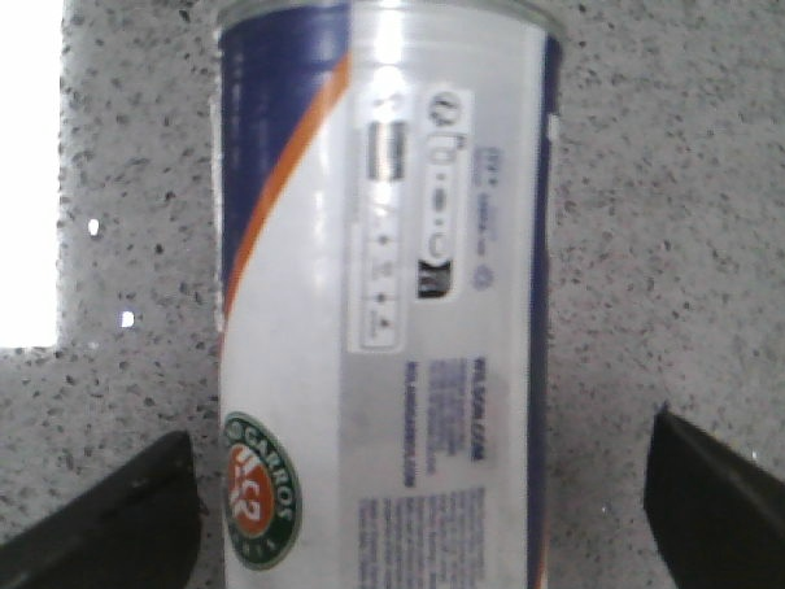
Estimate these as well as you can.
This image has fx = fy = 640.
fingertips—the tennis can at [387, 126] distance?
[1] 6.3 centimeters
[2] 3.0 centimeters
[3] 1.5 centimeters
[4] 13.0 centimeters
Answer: [1]
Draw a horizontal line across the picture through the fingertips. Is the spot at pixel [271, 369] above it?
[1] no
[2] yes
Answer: [2]
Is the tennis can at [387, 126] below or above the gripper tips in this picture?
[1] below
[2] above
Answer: [2]
